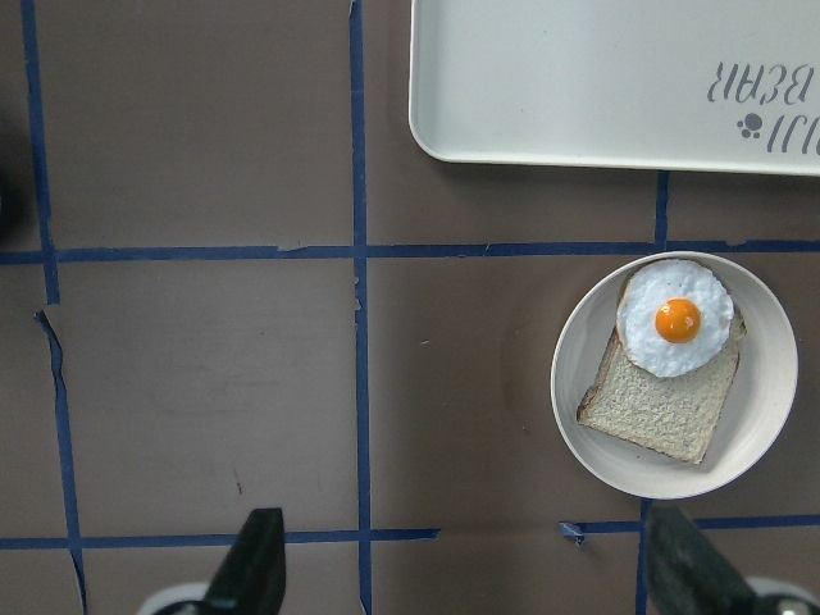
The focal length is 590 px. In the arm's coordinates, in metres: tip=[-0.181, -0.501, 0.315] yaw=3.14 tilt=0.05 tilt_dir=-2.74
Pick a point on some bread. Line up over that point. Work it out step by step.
Bread: pixel (668, 415)
Spot straight below the gripper: (413, 344)
Offset right in the image ≈ 0.201 m
Offset up in the image ≈ -0.061 m
Image right, in the arm's axes = (cos(yaw), sin(yaw)) = (cos(3.14), sin(3.14)) = (-1.000, 0.002)
Image up, in the arm's axes = (-sin(yaw), cos(yaw)) = (-0.002, -1.000)
Move = offset right · image right + offset up · image up = 0.201 · (-1.000, 0.002) + (-0.061) · (-0.002, -1.000) = (-0.201, 0.061) m
Target = tip + move = (-0.181, -0.501) + (-0.201, 0.061) = (-0.382, -0.440) m
Length of the move = √((-0.201)² + 0.061²) = 0.210 m
Lined up before moving (within 0.02 m)? 0.210 ≥ 0.02, so no
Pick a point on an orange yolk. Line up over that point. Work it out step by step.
Orange yolk: pixel (675, 319)
Spot straight below the gripper: (413, 344)
Offset right in the image ≈ 0.196 m
Offset up in the image ≈ 0.018 m
Image right, in the arm's axes = (cos(yaw), sin(yaw)) = (cos(3.14), sin(3.14)) = (-1.000, 0.002)
Image up, in the arm's axes = (-sin(yaw), cos(yaw)) = (-0.002, -1.000)
Move = offset right · image right + offset up · image up = 0.196 · (-1.000, 0.002) + 0.018 · (-0.002, -1.000) = (-0.196, -0.018) m
Target = tip + move = (-0.181, -0.501) + (-0.196, -0.018) = (-0.377, -0.519) m
Length of the move = √((-0.196)² + (-0.018)²) = 0.197 m
Lined up before moving (within 0.02 m)? 0.197 ≥ 0.02, so no
